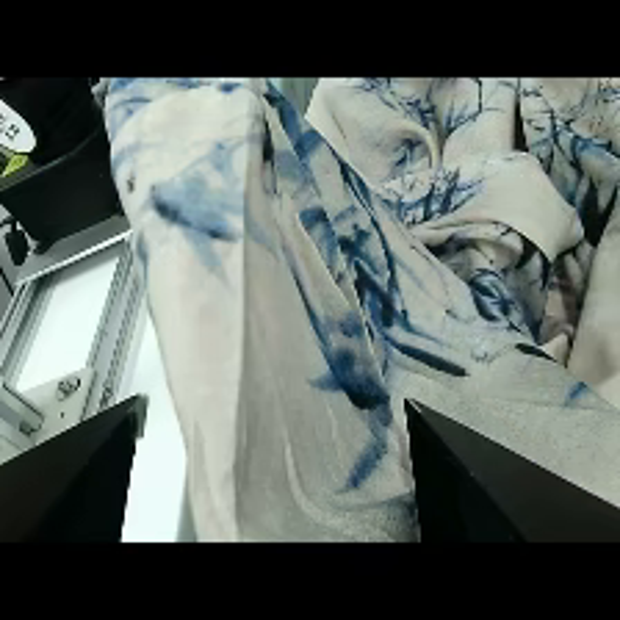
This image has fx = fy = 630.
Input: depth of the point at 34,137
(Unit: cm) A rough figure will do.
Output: 55
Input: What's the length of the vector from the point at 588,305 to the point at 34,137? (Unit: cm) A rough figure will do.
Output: 46
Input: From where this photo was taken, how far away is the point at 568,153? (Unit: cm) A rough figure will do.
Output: 37
